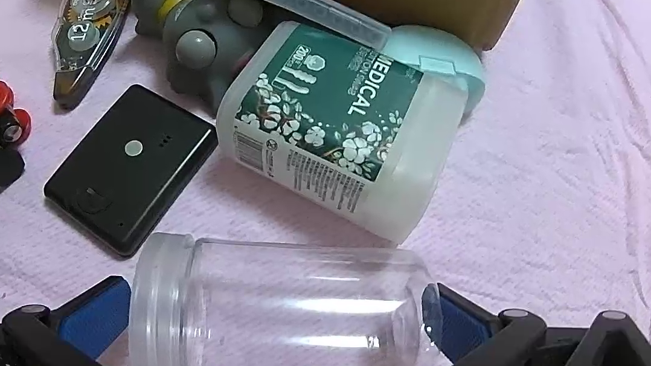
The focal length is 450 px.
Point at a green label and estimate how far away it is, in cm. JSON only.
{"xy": [327, 96], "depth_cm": 15.8}
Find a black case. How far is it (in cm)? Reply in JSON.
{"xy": [112, 186], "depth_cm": 17.5}
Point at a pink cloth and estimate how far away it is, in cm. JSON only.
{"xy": [595, 180], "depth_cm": 19.5}
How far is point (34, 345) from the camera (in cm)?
7.2
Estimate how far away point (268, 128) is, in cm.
15.6
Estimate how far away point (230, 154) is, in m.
0.176
